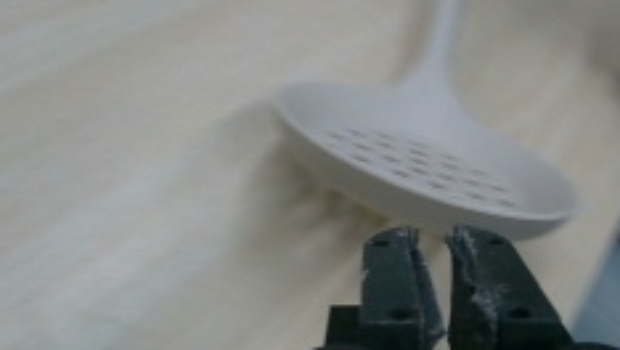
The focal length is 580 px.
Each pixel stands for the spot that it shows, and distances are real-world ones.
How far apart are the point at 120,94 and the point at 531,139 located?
0.205 m

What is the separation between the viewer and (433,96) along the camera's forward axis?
0.935ft

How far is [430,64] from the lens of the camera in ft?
0.983

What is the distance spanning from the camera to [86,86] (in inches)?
8.98

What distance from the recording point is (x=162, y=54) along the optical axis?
0.250 m

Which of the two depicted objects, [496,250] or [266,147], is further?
[266,147]

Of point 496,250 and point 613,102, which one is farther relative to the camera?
point 613,102

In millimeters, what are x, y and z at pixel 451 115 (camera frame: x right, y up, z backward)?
(70, 29, -281)

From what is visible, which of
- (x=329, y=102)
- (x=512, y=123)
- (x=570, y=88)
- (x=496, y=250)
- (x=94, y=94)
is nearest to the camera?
(x=496, y=250)

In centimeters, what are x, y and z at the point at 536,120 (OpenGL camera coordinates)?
(12.9, 3.1, -31.8)

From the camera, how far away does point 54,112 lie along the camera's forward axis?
217mm

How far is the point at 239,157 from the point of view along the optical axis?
0.233 m

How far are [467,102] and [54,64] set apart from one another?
0.626 feet

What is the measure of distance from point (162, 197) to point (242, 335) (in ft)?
0.188

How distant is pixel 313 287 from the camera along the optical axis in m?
0.211

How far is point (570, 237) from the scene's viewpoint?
0.900ft

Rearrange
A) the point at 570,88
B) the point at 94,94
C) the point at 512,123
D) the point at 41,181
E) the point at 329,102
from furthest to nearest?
the point at 570,88 > the point at 512,123 > the point at 329,102 > the point at 94,94 > the point at 41,181

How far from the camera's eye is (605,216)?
293mm

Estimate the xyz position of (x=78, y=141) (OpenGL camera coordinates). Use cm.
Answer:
(-7.9, 1.1, -21.3)

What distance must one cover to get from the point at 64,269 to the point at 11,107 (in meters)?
0.063

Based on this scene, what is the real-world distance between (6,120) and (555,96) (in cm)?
28.2

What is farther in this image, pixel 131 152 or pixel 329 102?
pixel 329 102

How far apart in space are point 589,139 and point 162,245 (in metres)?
0.254
